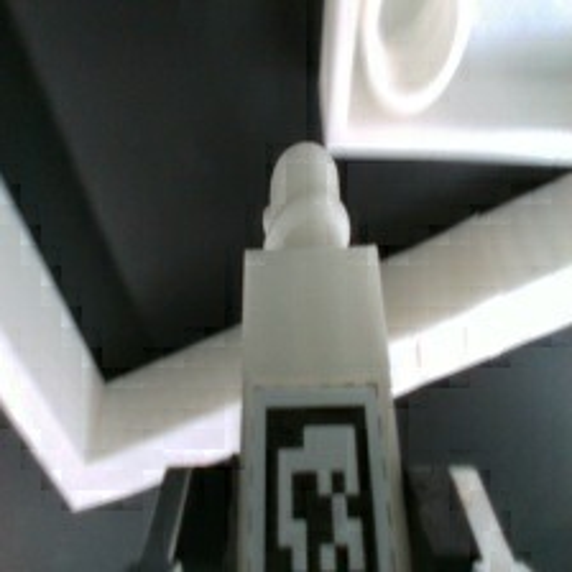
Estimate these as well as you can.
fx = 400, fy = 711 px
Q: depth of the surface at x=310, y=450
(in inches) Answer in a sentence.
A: Looking through the camera, the surface at x=310, y=450 is about 2.9 inches away.
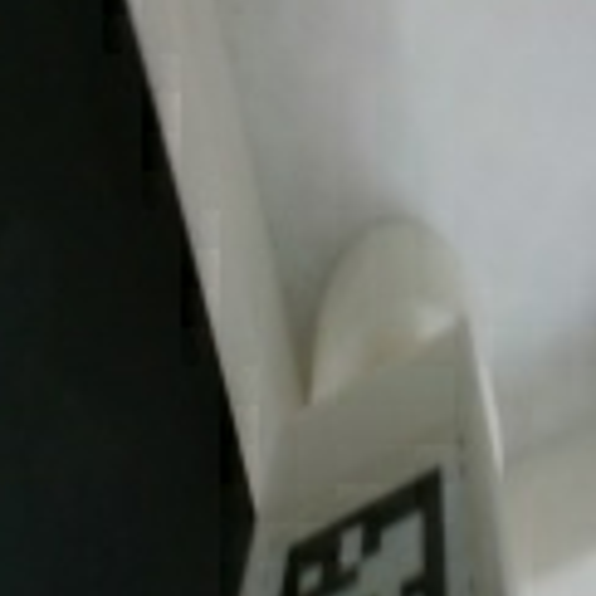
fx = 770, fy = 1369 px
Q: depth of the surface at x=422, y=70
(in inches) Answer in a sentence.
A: Looking through the camera, the surface at x=422, y=70 is about 5.6 inches away.
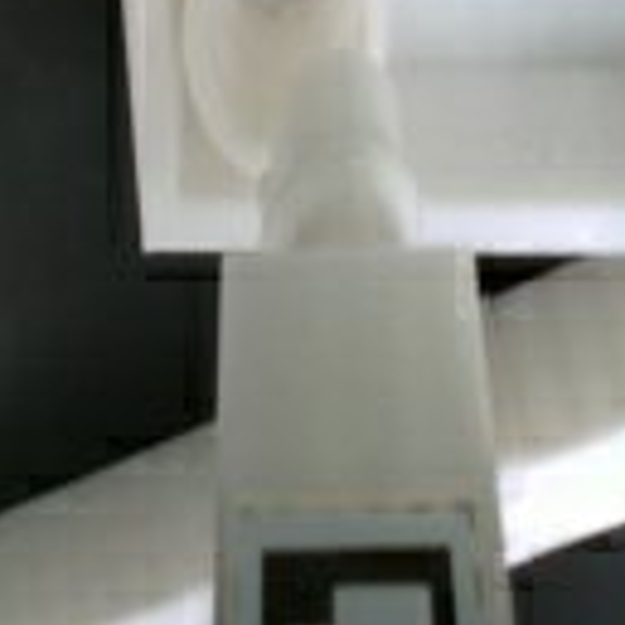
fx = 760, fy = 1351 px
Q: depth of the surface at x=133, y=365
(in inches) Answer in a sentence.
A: Looking through the camera, the surface at x=133, y=365 is about 7.7 inches away.
